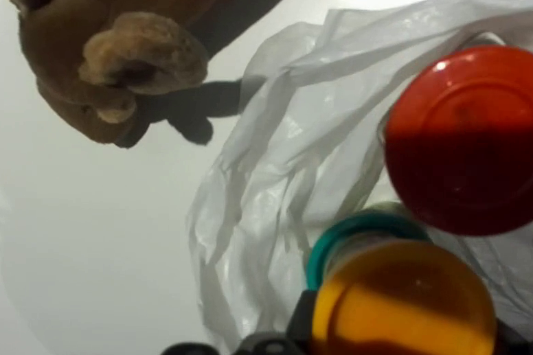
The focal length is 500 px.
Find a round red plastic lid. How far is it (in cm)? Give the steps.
Location: (486, 121)
Edge pixels: (484, 46), (484, 235)
Size in the image = 235 - 46 = 189 px
Real size ≈ 4.3 cm
Depth = focal length × real size / size in the image = 500 × 4.3 / 189 = 11.4 cm
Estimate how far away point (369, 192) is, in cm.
22.1
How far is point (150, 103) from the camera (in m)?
0.255
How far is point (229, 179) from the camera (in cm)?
20.4
